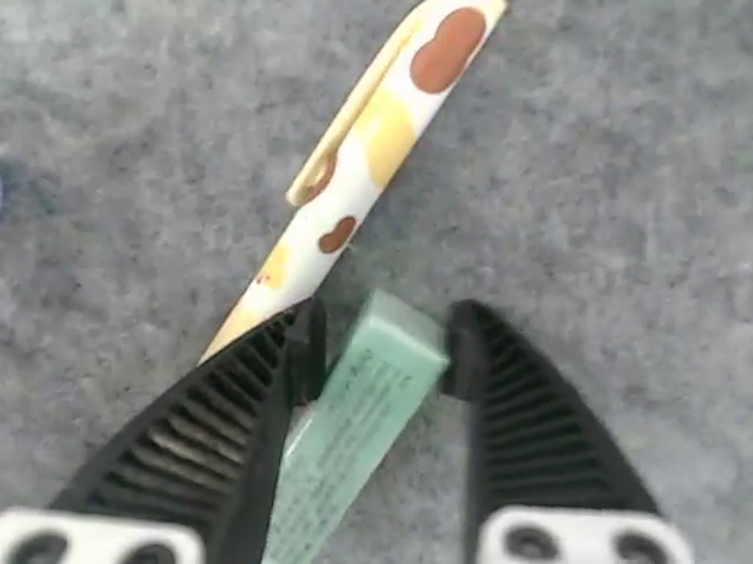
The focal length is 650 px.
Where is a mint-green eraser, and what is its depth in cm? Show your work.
Position in the image: (352, 425)
Edge pixels: (303, 414), (380, 461)
Size in pixels = sqrt((380 - 303)^2 + (461 - 414)^2) = 90 px
Actual size ≈ 1.7 cm
Distance from the camera = focal length * actual size / size in pixels = 650 * 1.7 / 90 = 12.3 cm
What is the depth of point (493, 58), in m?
0.118
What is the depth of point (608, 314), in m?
0.120
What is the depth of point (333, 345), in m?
0.127
